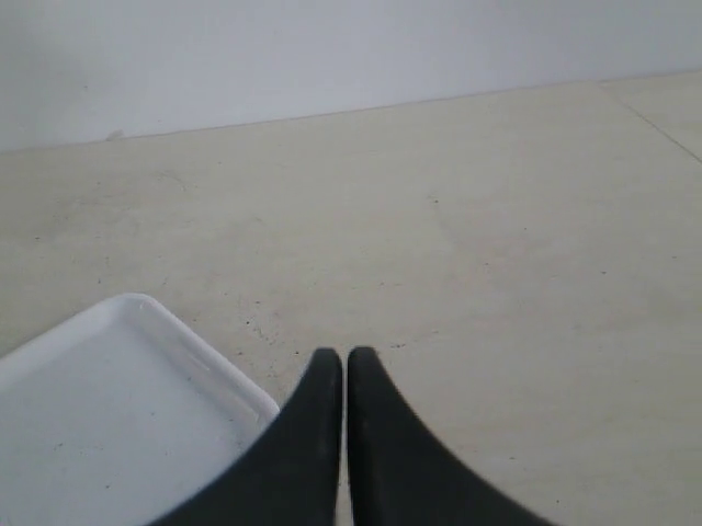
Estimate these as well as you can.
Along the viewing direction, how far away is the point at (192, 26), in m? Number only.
0.581

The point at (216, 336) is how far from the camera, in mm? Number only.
373

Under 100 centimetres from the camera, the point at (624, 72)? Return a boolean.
true

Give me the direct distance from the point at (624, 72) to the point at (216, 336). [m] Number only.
0.611

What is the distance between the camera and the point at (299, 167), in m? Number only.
0.564

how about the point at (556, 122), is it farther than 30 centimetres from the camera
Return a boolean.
true

